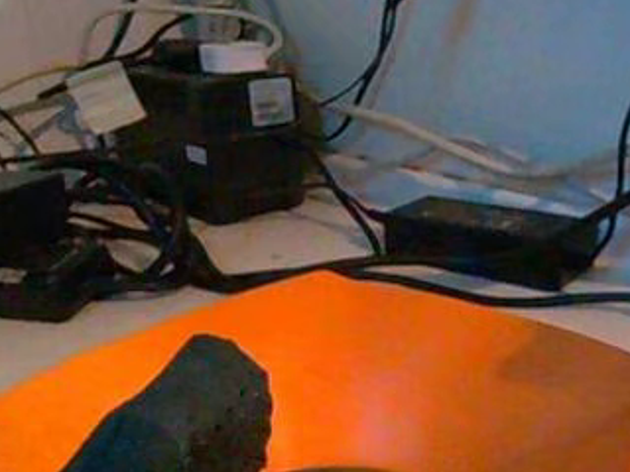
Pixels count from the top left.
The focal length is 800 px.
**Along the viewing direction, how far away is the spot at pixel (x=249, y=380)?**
That's 9.7 cm.

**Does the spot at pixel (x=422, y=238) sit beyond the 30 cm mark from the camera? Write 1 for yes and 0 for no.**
1

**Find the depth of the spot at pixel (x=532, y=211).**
50.2 cm, roughly.

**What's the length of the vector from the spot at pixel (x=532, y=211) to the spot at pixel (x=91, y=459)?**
It comes to 46.0 cm.

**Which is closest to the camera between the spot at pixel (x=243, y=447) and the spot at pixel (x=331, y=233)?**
I'd say the spot at pixel (x=243, y=447).

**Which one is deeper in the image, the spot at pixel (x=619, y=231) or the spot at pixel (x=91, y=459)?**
Farther: the spot at pixel (x=619, y=231)

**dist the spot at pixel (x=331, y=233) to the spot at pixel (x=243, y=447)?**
~49.7 cm

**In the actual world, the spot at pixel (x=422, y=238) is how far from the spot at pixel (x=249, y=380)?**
Best guess: 42.3 cm.

